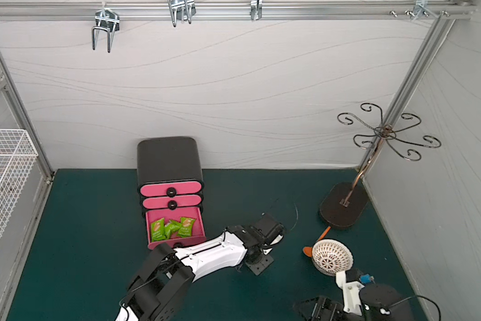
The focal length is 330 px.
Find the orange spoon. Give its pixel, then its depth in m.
(307, 250), 1.011 m
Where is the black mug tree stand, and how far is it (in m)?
(344, 203), 1.122 m
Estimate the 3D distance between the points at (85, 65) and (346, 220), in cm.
93.8
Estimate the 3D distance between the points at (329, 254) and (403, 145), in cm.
36.0
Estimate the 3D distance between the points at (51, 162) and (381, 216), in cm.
121.8
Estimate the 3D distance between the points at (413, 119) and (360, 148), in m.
0.233
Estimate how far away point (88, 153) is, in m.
1.220
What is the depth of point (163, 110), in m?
1.114
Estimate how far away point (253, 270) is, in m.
0.901
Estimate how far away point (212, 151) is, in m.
1.227
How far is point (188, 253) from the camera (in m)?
0.626
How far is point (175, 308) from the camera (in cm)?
61.2
